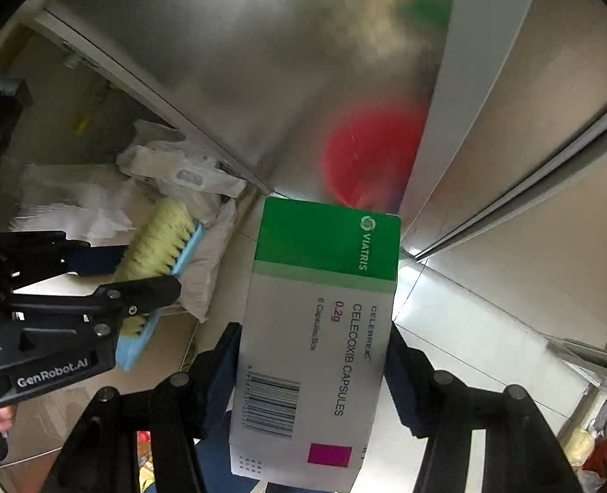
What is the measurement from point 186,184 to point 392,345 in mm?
508

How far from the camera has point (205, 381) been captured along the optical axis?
0.072 metres

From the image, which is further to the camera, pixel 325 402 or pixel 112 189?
pixel 112 189

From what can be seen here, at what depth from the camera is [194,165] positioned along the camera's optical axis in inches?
18.18

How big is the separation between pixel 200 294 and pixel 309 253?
545 mm

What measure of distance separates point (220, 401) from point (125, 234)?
0.454m

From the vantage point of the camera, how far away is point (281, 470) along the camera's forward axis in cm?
7.9

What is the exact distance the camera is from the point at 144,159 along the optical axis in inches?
16.11

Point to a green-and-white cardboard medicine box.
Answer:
(318, 334)

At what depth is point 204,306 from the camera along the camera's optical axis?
0.593 m

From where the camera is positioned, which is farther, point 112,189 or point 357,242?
point 112,189

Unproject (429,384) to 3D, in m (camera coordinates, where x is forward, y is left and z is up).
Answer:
(0.068, -0.039, -0.042)

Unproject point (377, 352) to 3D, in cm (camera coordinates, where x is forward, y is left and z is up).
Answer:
(9.0, -2.7, -3.9)

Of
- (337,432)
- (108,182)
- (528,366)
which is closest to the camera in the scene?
(337,432)

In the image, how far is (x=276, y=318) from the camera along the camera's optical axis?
0.096 meters

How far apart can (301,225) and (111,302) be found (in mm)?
89

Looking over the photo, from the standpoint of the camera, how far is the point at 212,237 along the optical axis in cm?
57.2

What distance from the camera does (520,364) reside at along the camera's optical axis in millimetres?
529
